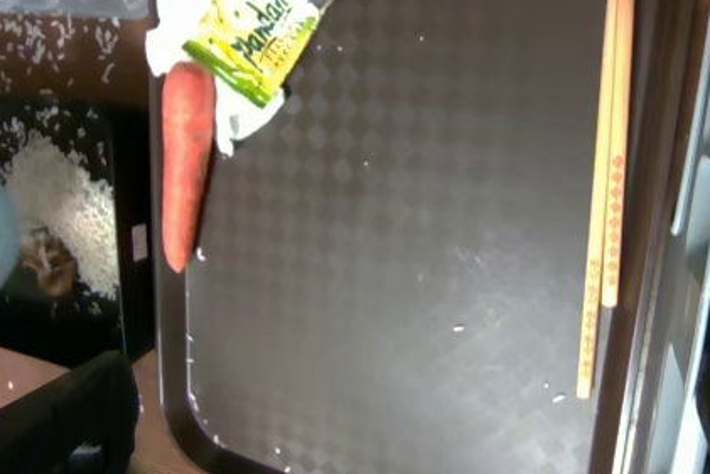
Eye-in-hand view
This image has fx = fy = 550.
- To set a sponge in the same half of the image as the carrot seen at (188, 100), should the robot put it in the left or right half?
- left
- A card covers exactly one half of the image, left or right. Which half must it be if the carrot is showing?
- right
